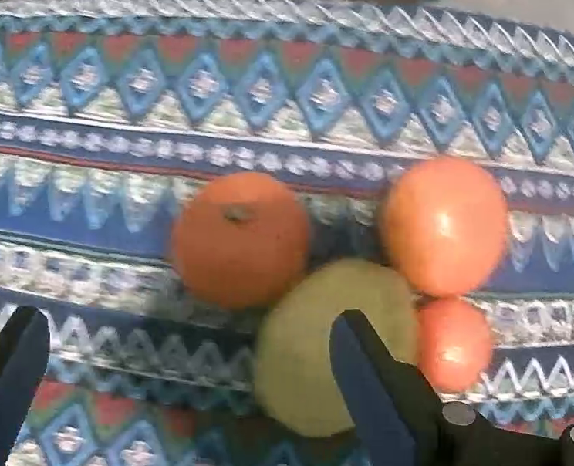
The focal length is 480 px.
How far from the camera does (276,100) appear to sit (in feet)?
0.853

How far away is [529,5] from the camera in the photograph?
2.576ft

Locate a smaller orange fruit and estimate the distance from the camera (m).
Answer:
[455,341], 0.199 m

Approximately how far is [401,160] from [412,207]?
0.063 m

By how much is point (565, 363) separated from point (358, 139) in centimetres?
17.8

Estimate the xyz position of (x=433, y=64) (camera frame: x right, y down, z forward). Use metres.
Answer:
(0.091, -0.098, 0.265)

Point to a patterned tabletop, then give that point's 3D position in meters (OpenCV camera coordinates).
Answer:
(208, 98), at (-0.043, -0.076, 0.260)

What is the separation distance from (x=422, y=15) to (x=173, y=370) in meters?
0.248

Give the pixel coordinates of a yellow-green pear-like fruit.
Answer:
(308, 352)

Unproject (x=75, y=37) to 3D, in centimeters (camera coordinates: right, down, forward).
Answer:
(-12.8, -12.1, 25.5)

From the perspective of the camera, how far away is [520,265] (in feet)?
0.824

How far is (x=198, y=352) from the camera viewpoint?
229mm

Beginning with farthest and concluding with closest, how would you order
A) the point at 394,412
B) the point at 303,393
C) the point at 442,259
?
the point at 442,259 > the point at 303,393 > the point at 394,412

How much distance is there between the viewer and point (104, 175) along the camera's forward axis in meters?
0.246

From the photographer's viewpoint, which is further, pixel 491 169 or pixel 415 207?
pixel 491 169

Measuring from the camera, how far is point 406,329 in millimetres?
185

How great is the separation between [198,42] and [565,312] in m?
0.268

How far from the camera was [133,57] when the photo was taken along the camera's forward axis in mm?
258

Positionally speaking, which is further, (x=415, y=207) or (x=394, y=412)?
(x=415, y=207)

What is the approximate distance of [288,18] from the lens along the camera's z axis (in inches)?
10.14
